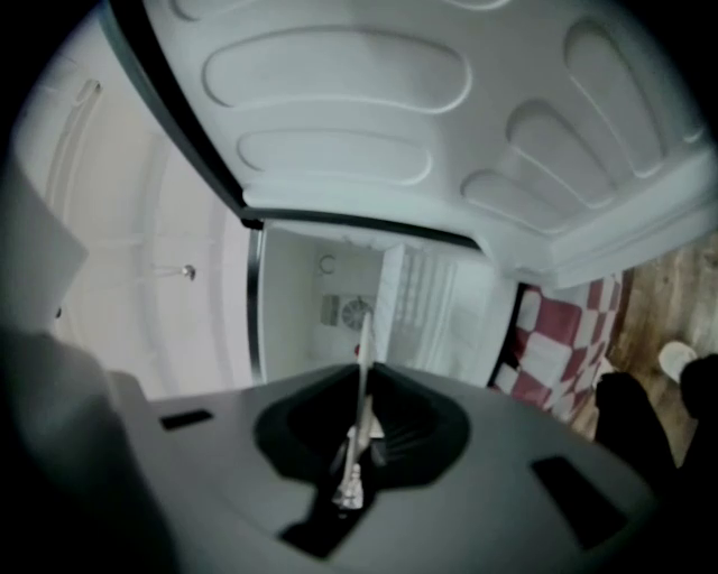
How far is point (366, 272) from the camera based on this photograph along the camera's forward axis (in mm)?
416

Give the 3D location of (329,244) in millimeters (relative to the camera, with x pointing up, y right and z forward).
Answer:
(93, -79, 398)

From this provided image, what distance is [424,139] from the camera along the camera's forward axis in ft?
0.264

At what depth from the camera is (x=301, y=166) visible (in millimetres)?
110

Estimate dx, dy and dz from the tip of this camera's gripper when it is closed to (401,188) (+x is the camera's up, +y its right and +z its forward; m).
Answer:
(0.129, 0.038, 0.017)

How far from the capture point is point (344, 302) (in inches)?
16.74

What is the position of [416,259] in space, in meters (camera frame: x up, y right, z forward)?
(0.061, 0.140, 0.418)

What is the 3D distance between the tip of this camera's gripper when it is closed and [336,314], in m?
0.330

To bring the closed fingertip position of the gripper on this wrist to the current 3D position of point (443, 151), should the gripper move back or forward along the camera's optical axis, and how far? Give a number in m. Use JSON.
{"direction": "back", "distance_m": 0.021}

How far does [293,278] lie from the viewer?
0.300 metres

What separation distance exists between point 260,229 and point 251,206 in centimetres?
6.5

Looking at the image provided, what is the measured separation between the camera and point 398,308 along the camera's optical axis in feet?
1.437

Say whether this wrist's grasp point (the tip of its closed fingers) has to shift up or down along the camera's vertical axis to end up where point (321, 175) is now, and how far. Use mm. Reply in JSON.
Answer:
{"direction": "up", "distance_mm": 138}

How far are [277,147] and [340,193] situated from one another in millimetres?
59

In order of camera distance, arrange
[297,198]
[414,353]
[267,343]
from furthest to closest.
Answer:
[414,353] > [267,343] > [297,198]

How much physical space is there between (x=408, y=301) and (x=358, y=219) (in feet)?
1.057

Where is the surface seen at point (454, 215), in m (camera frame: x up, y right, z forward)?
(0.060, 0.082, 0.133)

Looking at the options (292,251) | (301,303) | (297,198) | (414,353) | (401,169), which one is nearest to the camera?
(401,169)

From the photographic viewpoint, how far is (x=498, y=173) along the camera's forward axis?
88 mm

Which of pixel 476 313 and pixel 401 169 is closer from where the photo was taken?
pixel 401 169

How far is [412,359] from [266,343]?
1.298 ft

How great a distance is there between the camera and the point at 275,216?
0.160 meters

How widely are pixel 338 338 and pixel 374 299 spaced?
143mm

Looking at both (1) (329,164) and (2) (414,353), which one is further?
(2) (414,353)

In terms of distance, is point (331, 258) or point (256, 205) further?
point (331, 258)

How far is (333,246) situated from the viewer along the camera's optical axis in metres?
0.399

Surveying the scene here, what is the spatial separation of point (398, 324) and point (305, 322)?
0.802 ft
